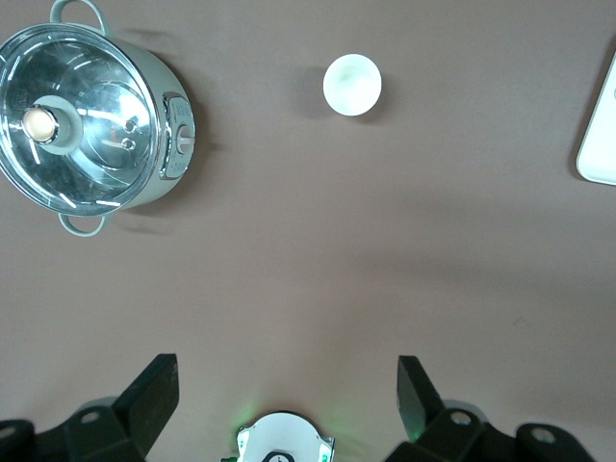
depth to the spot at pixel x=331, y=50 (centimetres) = 56
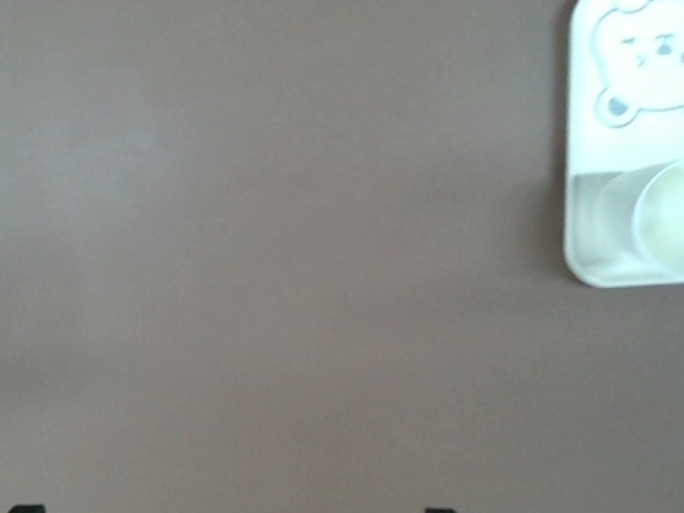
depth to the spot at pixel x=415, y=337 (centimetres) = 51
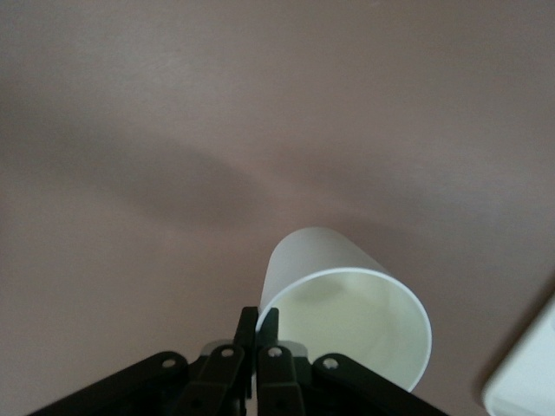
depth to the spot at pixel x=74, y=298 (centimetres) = 34
